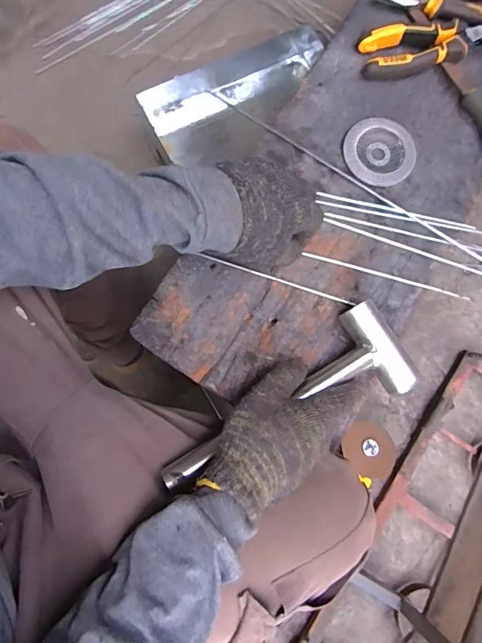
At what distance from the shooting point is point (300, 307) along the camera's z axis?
1.471ft

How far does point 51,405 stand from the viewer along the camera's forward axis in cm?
36.8

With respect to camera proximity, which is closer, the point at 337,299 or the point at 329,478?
the point at 329,478

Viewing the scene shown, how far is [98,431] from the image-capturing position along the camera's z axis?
37.3cm

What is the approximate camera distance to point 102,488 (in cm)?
35.5

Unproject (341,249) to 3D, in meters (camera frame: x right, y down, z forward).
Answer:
(0.112, -0.080, 0.465)

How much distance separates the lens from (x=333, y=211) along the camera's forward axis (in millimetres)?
469

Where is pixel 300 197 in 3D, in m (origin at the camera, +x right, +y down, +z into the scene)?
(0.052, -0.109, 0.364)

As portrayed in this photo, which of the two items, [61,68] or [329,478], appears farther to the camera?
[61,68]

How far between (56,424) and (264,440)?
0.18 m

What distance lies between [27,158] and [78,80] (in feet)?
2.72

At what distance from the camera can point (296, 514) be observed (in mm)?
355

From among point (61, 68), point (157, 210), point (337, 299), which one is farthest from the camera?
point (61, 68)

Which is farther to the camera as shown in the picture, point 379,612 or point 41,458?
point 379,612

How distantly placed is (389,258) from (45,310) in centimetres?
35.9

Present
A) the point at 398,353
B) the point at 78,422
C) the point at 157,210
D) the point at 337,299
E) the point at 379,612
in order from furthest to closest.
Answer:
1. the point at 379,612
2. the point at 337,299
3. the point at 398,353
4. the point at 78,422
5. the point at 157,210

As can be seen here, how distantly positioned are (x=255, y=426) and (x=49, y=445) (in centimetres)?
18.5

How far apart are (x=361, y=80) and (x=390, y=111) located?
0.05m

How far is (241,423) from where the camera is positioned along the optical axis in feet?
1.12

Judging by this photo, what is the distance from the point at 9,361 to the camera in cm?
37.1

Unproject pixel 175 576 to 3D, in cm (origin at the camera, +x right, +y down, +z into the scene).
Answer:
(-4.6, 17.9, 29.3)

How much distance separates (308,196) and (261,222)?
2.10 inches

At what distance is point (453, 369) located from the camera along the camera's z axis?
83.4cm
